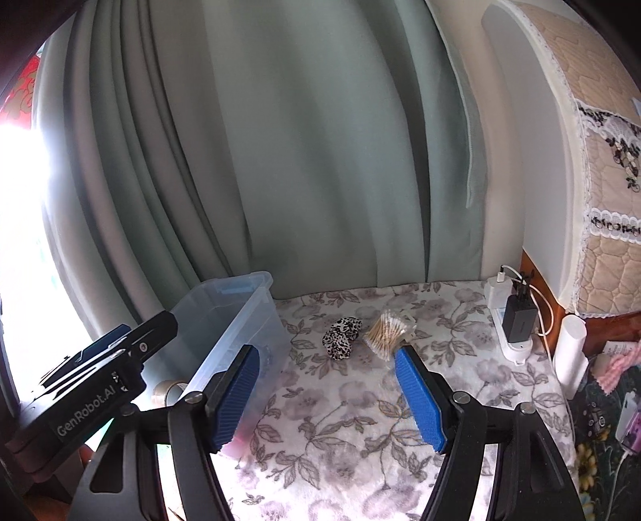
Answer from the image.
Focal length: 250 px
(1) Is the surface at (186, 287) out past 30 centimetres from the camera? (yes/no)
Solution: yes
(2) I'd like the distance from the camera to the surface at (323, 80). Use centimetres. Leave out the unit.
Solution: 30.1
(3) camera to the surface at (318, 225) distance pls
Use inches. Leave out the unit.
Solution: 18.5
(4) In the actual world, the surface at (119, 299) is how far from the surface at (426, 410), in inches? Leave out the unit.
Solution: 17.6
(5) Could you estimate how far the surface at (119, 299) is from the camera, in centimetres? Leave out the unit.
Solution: 30.7
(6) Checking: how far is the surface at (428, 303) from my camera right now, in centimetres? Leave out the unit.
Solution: 46.3
